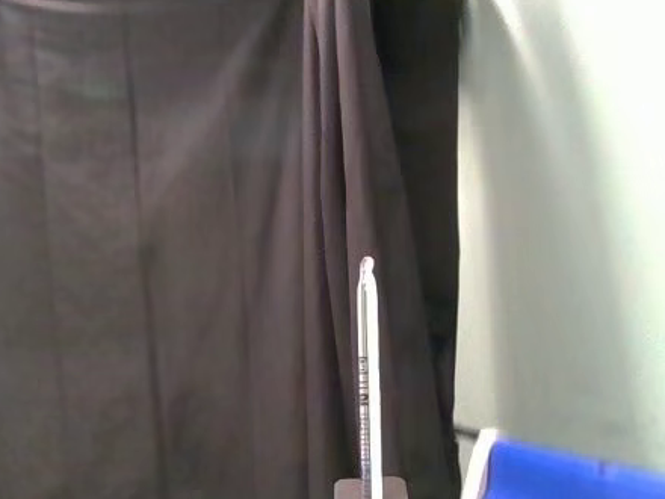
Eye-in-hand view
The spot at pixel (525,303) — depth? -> Roughly 113.0 centimeters.
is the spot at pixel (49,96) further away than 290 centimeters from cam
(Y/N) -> N.
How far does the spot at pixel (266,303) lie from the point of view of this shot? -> Roughly 116.4 centimeters.
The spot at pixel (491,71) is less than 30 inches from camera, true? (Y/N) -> N.
